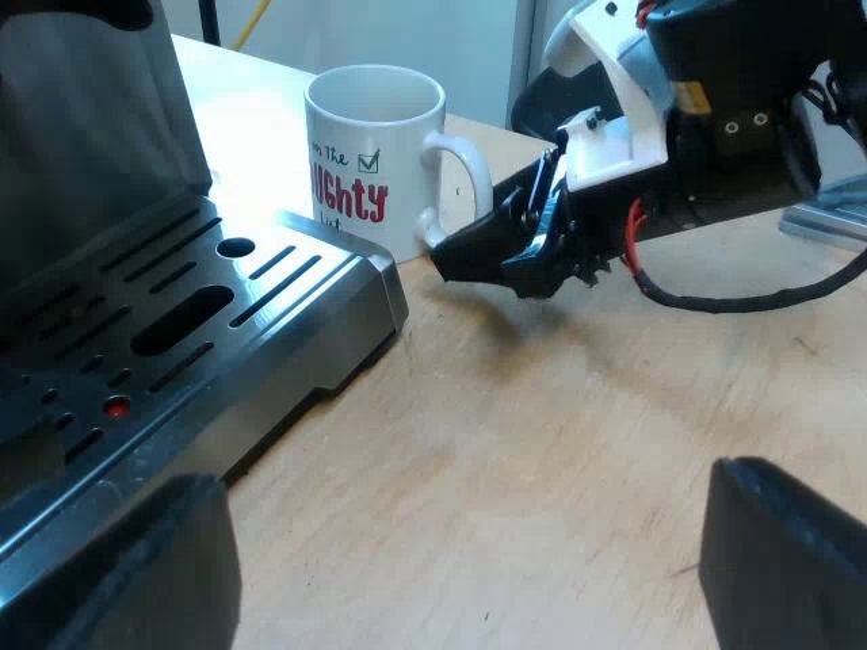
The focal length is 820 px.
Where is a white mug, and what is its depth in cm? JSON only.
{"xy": [377, 138], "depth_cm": 44.8}
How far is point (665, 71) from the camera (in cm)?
33.6
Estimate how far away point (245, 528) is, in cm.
34.9
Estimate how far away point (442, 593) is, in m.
0.33
